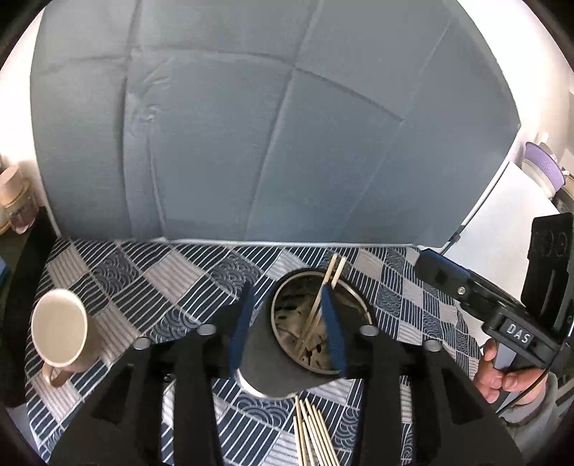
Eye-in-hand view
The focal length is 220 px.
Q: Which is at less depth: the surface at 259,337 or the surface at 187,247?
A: Between the surface at 259,337 and the surface at 187,247, the one closer to the camera is the surface at 259,337.
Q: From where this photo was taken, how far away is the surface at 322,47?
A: The range from the camera to the surface at 322,47 is 7.6 in.
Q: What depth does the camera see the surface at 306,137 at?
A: From the viewpoint of this photo, the surface at 306,137 is 11.3 in away.
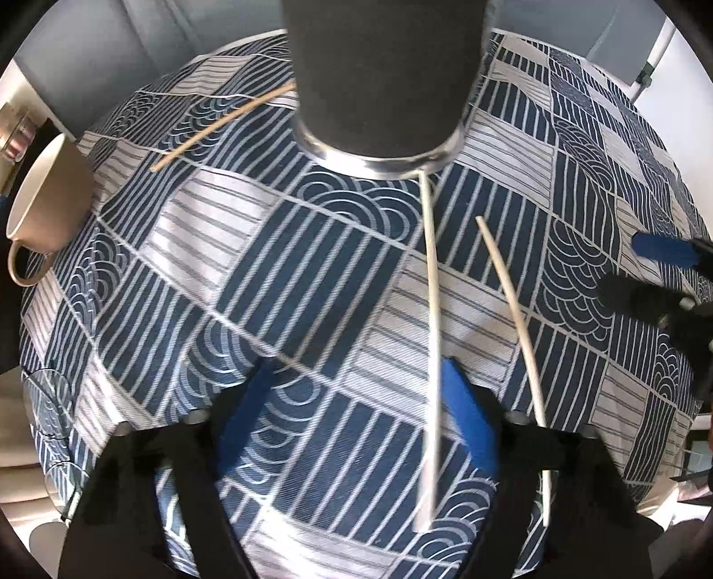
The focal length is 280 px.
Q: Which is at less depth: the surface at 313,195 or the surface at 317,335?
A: Between the surface at 313,195 and the surface at 317,335, the one closer to the camera is the surface at 317,335.
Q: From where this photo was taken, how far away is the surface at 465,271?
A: The range from the camera to the surface at 465,271 is 5.4 in.
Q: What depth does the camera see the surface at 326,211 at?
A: From the viewpoint of this photo, the surface at 326,211 is 5.7 in away.
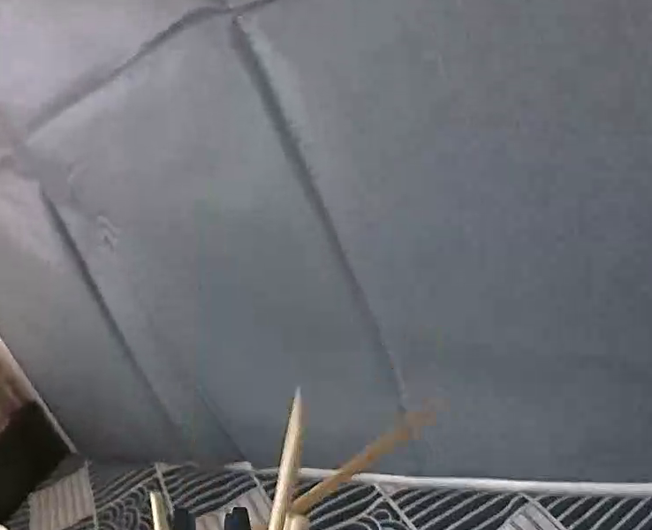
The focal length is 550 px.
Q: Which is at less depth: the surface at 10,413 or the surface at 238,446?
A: Between the surface at 10,413 and the surface at 238,446, the one closer to the camera is the surface at 238,446.
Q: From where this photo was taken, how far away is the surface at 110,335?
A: The range from the camera to the surface at 110,335 is 15.9 in.
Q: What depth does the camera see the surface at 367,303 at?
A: From the viewpoint of this photo, the surface at 367,303 is 12.0 in away.
